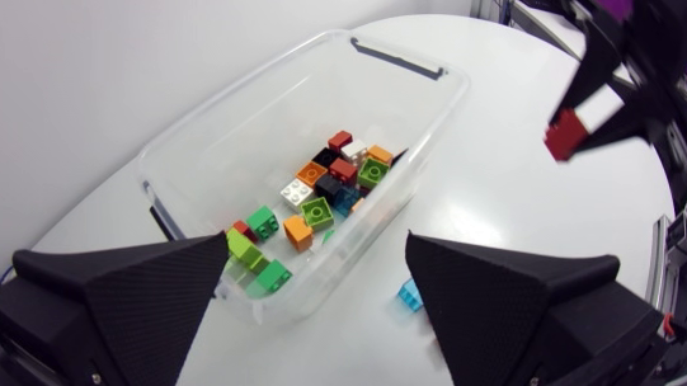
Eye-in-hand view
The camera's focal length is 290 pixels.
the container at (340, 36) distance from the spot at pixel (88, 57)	0.40 m
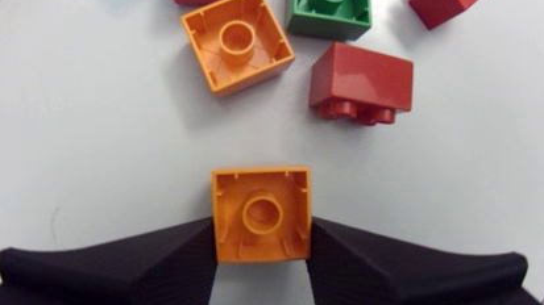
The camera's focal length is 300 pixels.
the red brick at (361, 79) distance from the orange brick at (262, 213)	0.06 m
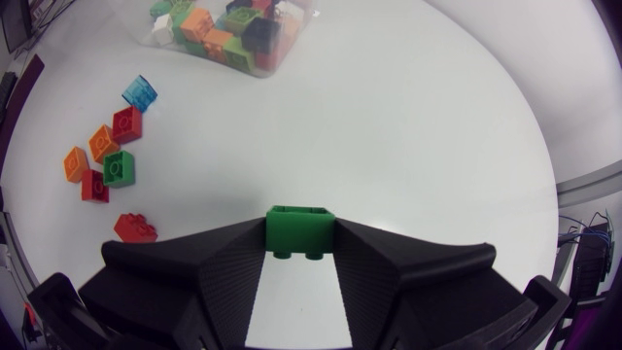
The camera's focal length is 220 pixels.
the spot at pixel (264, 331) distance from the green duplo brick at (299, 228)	0.15 m
